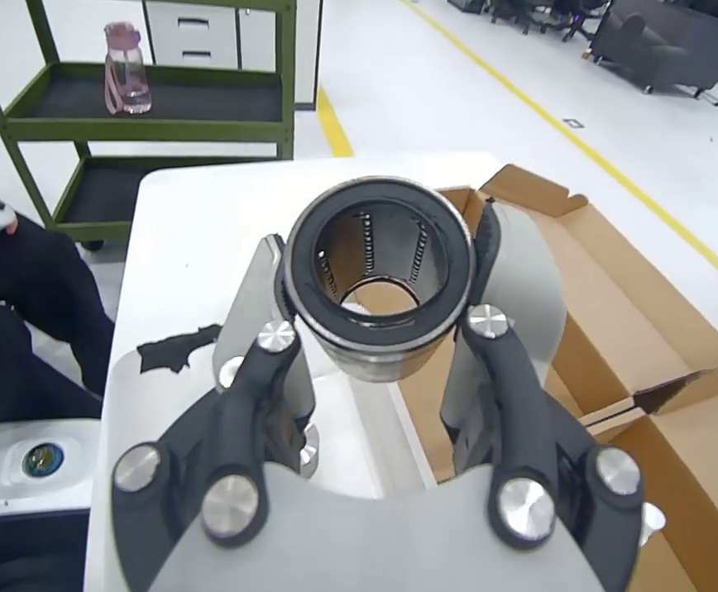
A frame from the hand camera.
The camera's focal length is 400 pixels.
distance camera to the point at (7, 185) (metres): 1.42
depth to the point at (116, 386) (metres): 0.30
range to the point at (380, 83) (metres): 2.22
real distance the point at (707, 451) to the point at (696, 99) (metres): 3.71
which farther the point at (153, 344) or the point at (696, 99): point at (696, 99)
